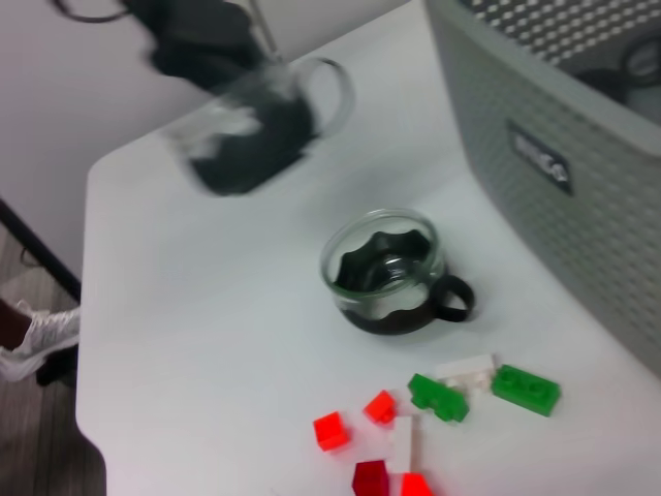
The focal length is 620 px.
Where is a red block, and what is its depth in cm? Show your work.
Pixel: (370, 475)
Opposite edges: (353, 477), (387, 477)
Size in pixels = 387 − 353 = 34 px
Actual size ≈ 1.7 cm
Distance = focal length × actual size / size in pixels = 620 × 1.7 / 34 = 31.0 cm
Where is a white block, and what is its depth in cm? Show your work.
Pixel: (398, 464)
Opposite edges: (398, 473), (402, 417)
Size in pixels = √((402 − 398)² + (473 − 417)²) = 56 px
Actual size ≈ 3.0 cm
Distance = focal length × actual size / size in pixels = 620 × 3.0 / 56 = 33.2 cm
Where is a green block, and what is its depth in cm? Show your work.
Pixel: (517, 386)
Opposite edges: (494, 377), (556, 402)
Size in pixels = √((556 − 494)² + (402 − 377)²) = 67 px
Actual size ≈ 3.3 cm
Distance = focal length × actual size / size in pixels = 620 × 3.3 / 67 = 30.5 cm
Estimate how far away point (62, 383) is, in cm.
163.1
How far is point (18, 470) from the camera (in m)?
1.502
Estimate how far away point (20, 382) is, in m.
1.728
